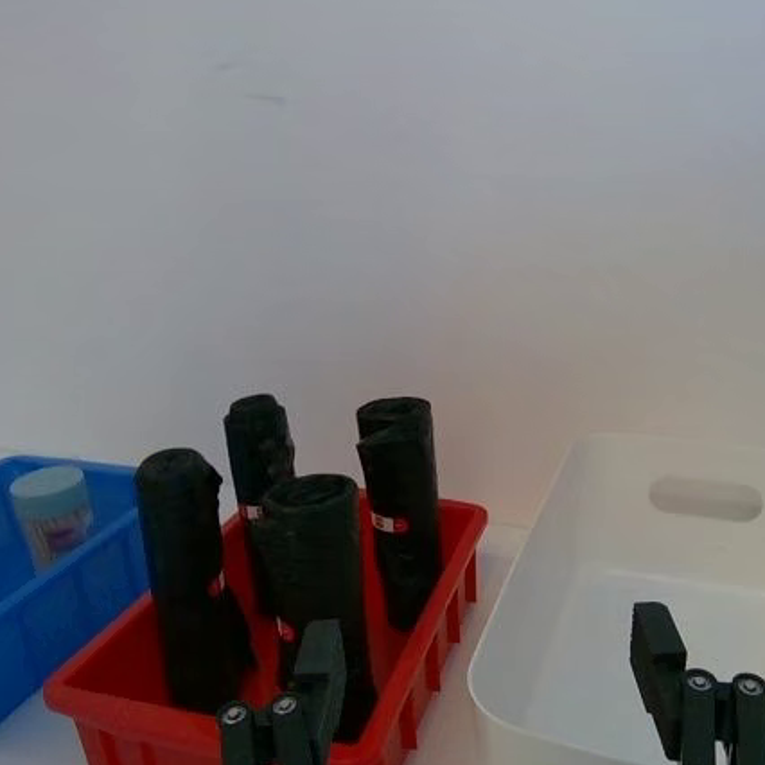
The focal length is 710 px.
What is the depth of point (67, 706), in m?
0.339
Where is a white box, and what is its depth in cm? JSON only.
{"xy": [764, 546], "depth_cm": 50.1}
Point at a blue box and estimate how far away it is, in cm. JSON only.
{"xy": [29, 620], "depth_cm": 42.5}
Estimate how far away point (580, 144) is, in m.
0.490
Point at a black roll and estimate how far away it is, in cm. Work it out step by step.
Pixel: (395, 430)
Endpoints: (372, 516), (436, 510)
Size in the image = √((436 - 372)² + (516 - 510)²) = 64 px
Actual size ≈ 4.1 cm
Depth = focal length × actual size / size in the image = 710 × 4.1 / 64 = 45.5 cm
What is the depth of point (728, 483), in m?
0.500
